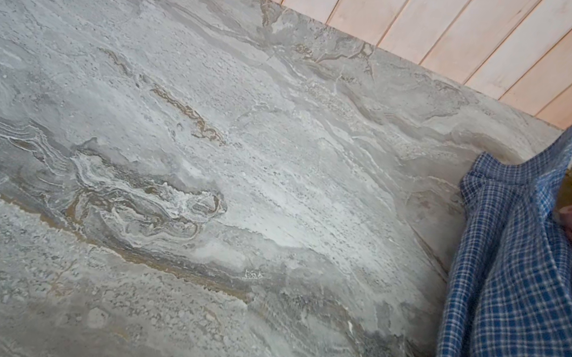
Now determine: pixel (404,53) or the shirt at (512,307), which is farther from the camera?
Answer: pixel (404,53)
Who's closer to the camera, pixel (179,204) or pixel (324,144)?
Answer: pixel (179,204)
Find the depth of pixel (174,237). Measure in centimetres. Number only.
Answer: 21.5
Between pixel (145,192) and pixel (118,46), which is further from where the shot was taken?
Answer: pixel (118,46)
